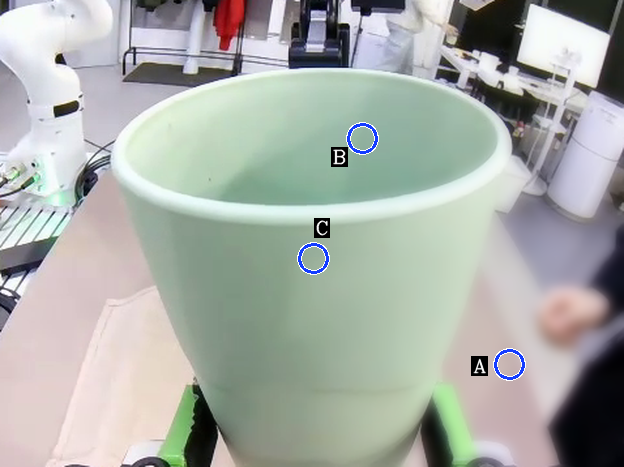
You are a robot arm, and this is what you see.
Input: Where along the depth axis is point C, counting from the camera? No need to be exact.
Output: 6 centimeters
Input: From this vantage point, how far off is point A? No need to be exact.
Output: 50 centimeters
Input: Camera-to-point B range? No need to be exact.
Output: 12 centimeters
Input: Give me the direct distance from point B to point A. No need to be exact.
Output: 48 centimeters
